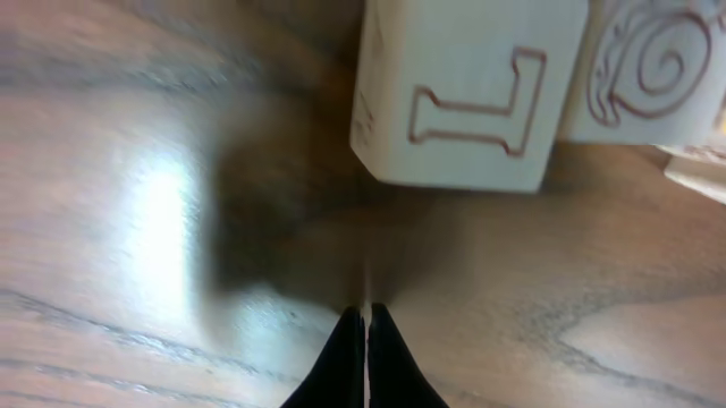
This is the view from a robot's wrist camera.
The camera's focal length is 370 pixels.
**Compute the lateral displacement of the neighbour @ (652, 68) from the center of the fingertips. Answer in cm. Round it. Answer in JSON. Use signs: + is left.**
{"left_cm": -5}

